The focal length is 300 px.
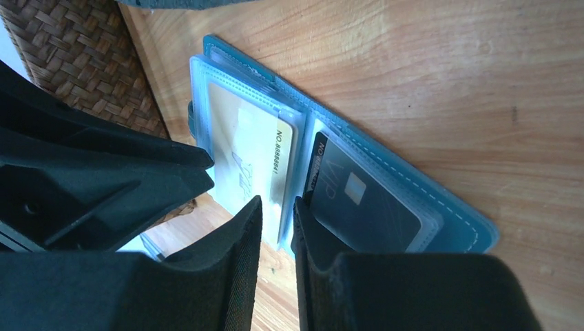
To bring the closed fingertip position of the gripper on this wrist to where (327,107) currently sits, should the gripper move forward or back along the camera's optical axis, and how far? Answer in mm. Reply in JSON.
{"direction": "back", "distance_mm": 31}

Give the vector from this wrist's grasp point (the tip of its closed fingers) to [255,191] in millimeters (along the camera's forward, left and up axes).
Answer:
(15, 12, 4)

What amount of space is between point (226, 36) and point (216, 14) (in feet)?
0.039

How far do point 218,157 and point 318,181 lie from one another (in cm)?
7.4

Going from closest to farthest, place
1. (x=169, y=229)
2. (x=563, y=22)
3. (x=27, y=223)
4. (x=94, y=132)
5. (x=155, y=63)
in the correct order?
(x=563, y=22) → (x=27, y=223) → (x=94, y=132) → (x=155, y=63) → (x=169, y=229)

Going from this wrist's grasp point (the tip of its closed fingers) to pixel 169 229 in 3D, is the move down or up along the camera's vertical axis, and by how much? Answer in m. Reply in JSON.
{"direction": "down", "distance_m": 0.085}

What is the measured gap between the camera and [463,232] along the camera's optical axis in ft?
0.291

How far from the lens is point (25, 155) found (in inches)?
4.64

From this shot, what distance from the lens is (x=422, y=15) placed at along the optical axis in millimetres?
79

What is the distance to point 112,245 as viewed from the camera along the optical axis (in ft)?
0.491

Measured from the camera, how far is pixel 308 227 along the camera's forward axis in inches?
3.94

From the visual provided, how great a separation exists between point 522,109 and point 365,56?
0.152ft

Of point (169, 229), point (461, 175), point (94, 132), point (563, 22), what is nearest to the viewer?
point (563, 22)

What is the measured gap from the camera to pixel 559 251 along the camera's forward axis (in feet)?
0.247

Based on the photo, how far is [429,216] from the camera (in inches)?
3.60

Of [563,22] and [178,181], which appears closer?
[563,22]

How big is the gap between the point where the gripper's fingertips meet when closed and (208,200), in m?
0.140

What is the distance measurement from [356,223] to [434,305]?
3.45 inches

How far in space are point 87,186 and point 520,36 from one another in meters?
0.168

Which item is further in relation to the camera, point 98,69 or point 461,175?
point 98,69

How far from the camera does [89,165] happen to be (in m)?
0.132

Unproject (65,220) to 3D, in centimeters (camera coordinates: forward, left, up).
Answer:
(14.0, 10.7, -2.7)

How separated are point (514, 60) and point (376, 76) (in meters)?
0.037

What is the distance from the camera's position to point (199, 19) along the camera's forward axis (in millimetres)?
166

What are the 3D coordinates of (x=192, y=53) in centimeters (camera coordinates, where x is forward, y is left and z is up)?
(18.7, 6.1, 7.0)

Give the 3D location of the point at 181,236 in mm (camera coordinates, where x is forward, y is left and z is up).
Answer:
(416, 152, -103)
